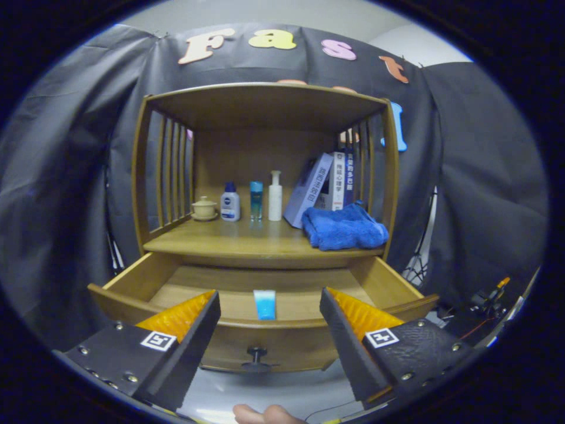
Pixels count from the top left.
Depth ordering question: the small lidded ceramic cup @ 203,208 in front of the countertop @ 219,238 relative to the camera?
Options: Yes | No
No
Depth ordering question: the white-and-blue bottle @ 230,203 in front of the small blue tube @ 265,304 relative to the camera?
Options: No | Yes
No
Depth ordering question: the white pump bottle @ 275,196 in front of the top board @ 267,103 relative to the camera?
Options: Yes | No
No
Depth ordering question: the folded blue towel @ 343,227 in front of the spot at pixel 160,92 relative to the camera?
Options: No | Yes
Yes
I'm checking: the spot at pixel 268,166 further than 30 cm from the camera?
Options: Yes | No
Yes
